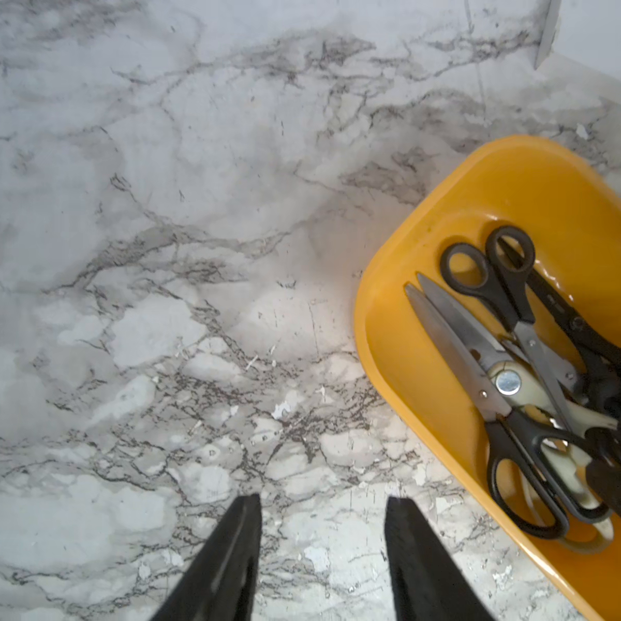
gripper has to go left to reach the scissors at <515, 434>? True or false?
false

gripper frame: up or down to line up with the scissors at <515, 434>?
down

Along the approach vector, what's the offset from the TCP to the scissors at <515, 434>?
10 centimetres

